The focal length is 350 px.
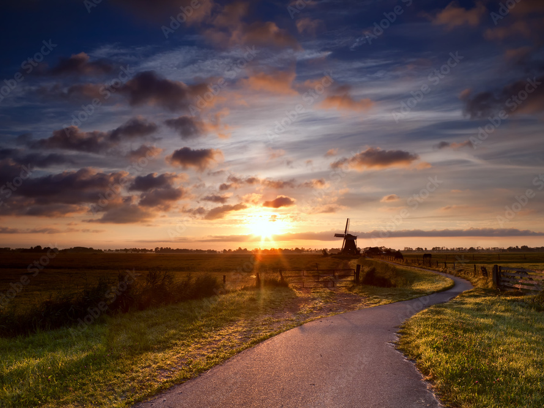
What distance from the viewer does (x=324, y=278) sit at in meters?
38.9

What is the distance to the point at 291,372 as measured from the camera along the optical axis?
306 inches

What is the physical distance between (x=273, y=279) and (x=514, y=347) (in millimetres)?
17707

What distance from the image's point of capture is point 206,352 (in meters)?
9.73

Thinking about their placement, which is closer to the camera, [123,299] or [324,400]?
[324,400]

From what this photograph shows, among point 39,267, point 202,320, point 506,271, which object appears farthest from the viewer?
point 39,267

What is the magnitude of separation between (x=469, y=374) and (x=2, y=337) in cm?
1393

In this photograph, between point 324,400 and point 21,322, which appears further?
point 21,322

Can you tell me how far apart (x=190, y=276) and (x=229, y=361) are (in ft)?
40.8

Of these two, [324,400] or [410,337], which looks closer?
[324,400]

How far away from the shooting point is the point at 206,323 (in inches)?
528

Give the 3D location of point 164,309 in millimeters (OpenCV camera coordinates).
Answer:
(-5076, 4977, 16127)

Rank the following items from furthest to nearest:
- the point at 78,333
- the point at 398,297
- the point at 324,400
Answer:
1. the point at 398,297
2. the point at 78,333
3. the point at 324,400

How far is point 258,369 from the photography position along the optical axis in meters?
8.07

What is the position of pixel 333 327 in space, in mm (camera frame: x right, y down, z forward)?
(2165, 4420, 12425)

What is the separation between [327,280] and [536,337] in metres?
17.2

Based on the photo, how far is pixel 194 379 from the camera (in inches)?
297

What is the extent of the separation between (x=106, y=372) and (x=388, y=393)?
6.18m

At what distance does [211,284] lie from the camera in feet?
69.0

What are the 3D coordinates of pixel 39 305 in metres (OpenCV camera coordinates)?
(-9.17, 4.02, 13.33)

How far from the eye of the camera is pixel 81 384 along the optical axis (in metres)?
7.33

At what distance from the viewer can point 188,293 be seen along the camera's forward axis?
63.4ft

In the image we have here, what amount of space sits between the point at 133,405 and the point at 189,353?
10.7ft
